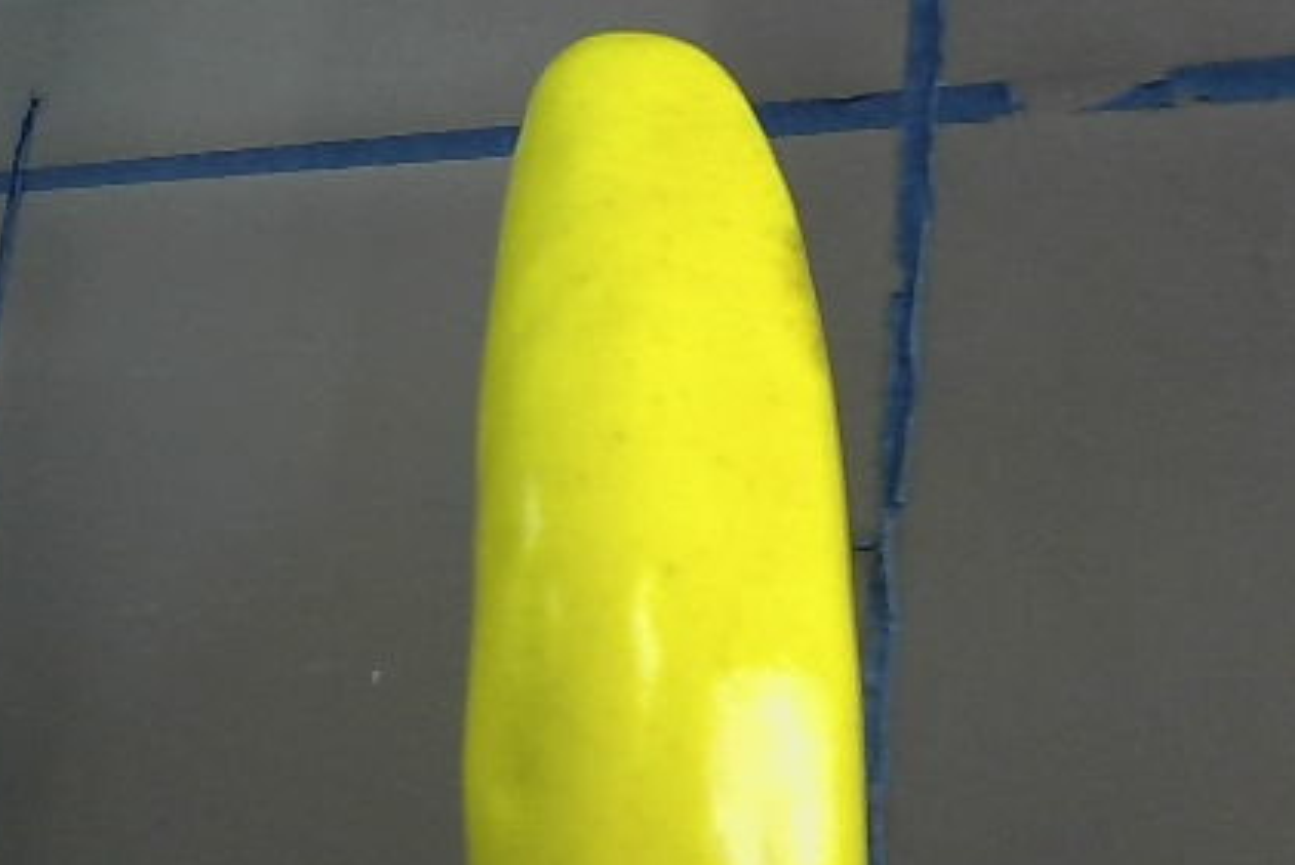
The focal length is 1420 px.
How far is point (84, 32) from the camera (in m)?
0.607
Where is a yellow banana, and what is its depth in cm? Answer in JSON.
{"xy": [662, 684], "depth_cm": 12.1}
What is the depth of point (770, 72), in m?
0.396
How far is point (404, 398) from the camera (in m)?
0.453
